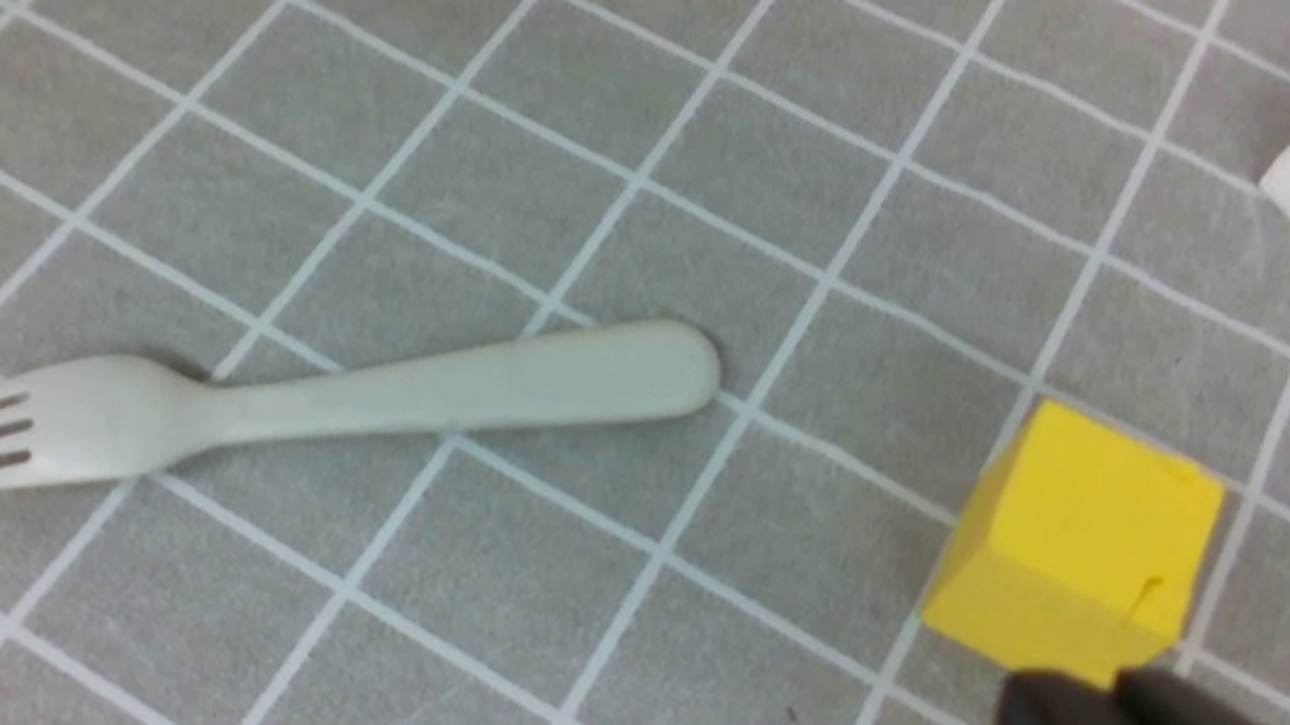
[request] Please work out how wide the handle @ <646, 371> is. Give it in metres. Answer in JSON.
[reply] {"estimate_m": 0.016}
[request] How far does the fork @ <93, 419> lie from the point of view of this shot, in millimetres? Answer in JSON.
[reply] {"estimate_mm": 276}
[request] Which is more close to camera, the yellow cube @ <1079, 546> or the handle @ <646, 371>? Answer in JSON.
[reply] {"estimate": "yellow cube"}
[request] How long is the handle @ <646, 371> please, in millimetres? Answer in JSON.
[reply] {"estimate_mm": 100}
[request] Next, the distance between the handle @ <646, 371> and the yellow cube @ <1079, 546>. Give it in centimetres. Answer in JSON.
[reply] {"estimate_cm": 8.8}
